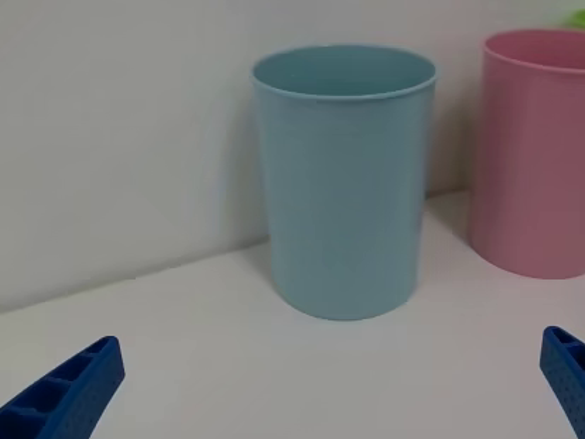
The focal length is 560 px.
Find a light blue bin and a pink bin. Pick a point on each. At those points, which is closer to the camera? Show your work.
Light blue bin: pixel (345, 153), depth ≈ 44.0 cm
Pink bin: pixel (557, 137), depth ≈ 50.8 cm
Depths: 44.0 < 50.8
Closer: light blue bin
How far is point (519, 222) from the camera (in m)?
0.562
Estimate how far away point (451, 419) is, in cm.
42.5
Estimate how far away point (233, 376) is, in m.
0.472
